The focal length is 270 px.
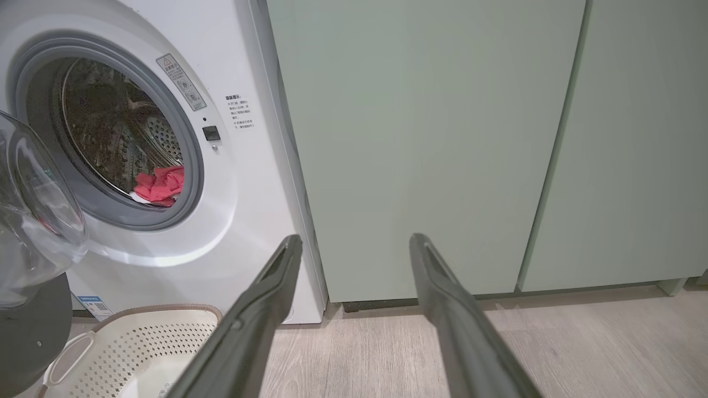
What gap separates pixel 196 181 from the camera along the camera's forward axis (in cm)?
49.1

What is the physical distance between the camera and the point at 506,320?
2.174ft

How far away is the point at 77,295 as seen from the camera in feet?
2.166

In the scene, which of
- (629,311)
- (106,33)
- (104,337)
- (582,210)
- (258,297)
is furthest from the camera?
(629,311)

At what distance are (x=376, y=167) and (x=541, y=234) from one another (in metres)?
0.362

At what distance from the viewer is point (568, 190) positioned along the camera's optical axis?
48.4 cm

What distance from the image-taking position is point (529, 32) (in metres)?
0.360

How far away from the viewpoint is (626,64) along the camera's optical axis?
0.376 meters

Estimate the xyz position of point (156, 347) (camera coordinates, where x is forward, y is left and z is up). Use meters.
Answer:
(0.636, 0.478, -0.302)

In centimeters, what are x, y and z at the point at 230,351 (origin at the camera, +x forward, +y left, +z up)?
(6.3, 2.9, -3.1)

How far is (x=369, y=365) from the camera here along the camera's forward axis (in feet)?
1.973

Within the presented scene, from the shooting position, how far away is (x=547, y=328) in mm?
630

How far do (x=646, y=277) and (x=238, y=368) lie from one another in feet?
2.871

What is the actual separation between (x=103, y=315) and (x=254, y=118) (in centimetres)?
72.5

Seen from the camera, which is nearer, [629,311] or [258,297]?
[258,297]

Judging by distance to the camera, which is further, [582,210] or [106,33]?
[582,210]

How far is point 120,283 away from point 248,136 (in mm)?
516

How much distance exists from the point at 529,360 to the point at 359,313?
1.300ft

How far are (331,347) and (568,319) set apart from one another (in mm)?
578

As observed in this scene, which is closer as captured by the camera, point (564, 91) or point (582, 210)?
point (564, 91)

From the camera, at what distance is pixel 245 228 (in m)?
0.519

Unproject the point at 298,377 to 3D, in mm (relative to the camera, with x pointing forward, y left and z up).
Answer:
(590, 123, -342)

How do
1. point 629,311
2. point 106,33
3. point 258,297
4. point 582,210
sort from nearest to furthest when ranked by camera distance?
point 258,297 → point 106,33 → point 582,210 → point 629,311
